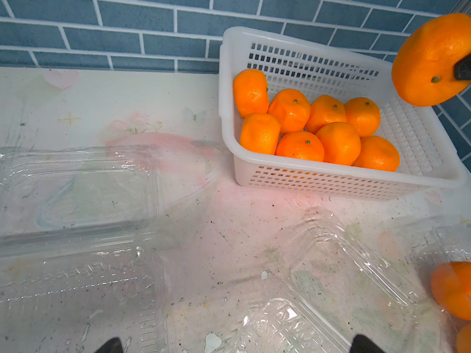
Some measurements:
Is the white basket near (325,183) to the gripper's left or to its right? Right
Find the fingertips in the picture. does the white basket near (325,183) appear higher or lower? Higher
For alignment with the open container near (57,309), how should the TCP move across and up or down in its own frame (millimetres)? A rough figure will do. Left: 191 mm, then down: 114 mm
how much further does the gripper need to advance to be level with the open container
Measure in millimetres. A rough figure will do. 112 mm
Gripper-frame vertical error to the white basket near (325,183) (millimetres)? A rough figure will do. Down: 44 mm
